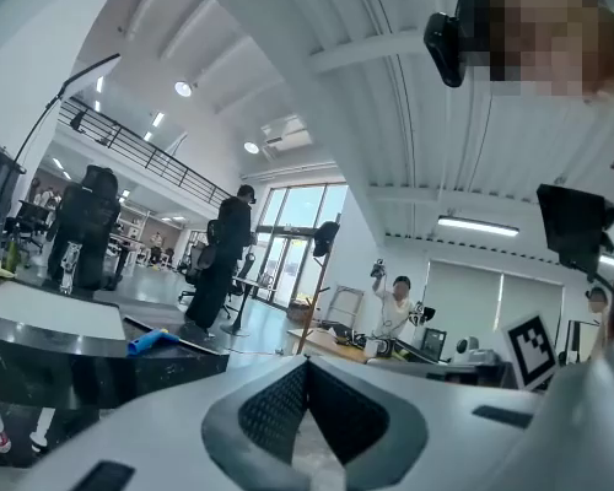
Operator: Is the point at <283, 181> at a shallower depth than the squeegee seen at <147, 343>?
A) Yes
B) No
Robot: B)
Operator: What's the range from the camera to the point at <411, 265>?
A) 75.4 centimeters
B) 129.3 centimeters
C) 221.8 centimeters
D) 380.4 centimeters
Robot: D)
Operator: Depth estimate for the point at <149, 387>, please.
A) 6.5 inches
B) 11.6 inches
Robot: B)
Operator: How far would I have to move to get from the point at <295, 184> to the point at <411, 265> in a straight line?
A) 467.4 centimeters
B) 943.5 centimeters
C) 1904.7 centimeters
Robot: A)
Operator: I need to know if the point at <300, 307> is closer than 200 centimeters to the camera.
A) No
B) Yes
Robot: A)
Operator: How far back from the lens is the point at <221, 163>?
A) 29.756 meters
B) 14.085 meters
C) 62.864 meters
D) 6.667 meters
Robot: D)
